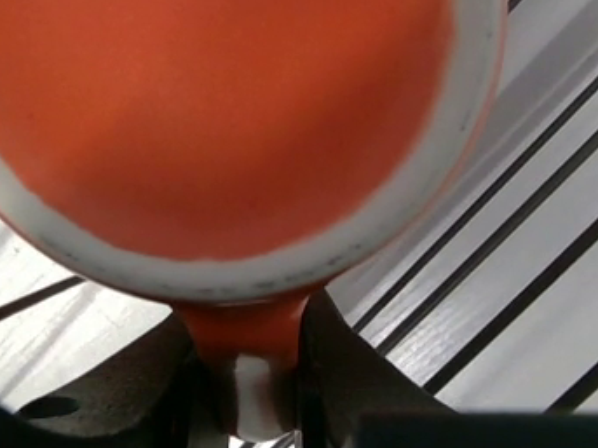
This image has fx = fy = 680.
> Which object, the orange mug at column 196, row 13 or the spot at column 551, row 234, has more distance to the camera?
The spot at column 551, row 234
